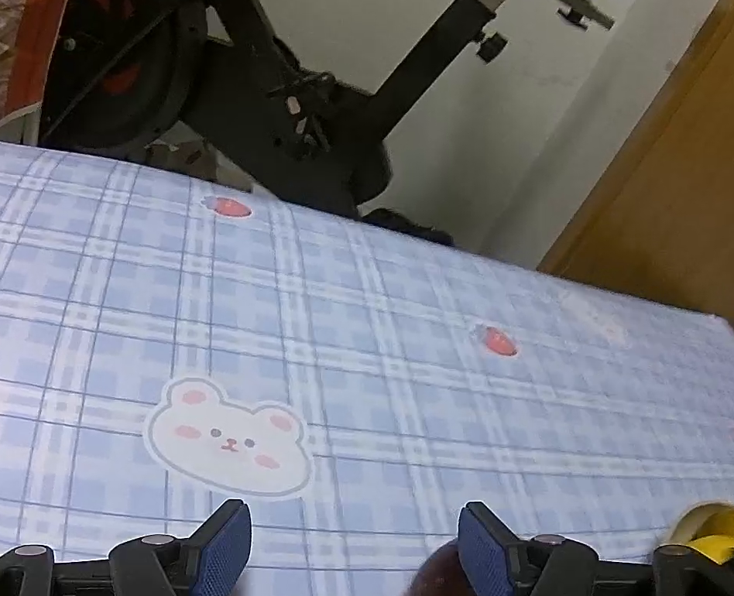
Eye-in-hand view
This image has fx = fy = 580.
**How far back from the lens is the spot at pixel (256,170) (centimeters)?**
Around 99.5 cm.

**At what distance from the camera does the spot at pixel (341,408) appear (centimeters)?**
I'd say 24.9 cm.

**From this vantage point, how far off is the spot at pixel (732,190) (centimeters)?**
51.8 cm from the camera.

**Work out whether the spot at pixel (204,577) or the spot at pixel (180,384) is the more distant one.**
The spot at pixel (180,384) is the more distant one.

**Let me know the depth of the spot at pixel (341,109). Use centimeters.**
Somewhere near 92.4 cm.

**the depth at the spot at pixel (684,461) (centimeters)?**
I'd estimate 33.4 cm.

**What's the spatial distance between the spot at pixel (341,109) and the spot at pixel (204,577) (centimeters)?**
Looks like 90.6 cm.

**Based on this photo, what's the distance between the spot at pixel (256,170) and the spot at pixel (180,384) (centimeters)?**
That's roughly 82.6 cm.

